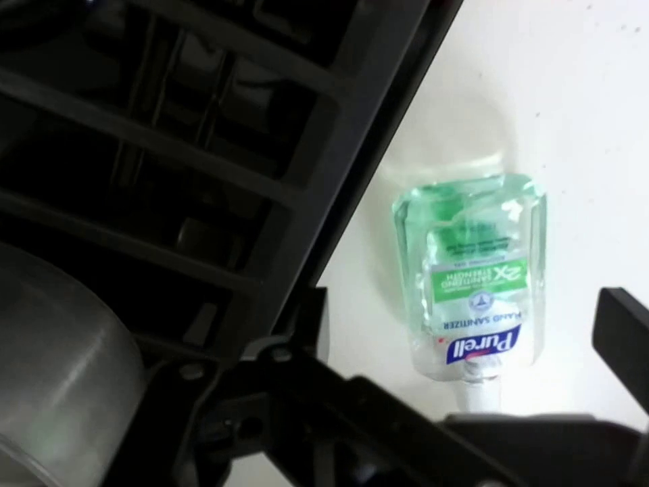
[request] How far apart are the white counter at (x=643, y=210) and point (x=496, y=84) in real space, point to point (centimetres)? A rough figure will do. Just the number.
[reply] 11
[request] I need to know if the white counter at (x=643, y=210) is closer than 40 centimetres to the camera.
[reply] Yes
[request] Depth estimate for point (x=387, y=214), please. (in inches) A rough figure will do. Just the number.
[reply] 10
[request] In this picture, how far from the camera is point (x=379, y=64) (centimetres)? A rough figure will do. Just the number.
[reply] 20
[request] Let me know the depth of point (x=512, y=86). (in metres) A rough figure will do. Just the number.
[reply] 0.24
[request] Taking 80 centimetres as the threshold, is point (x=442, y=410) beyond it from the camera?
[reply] No
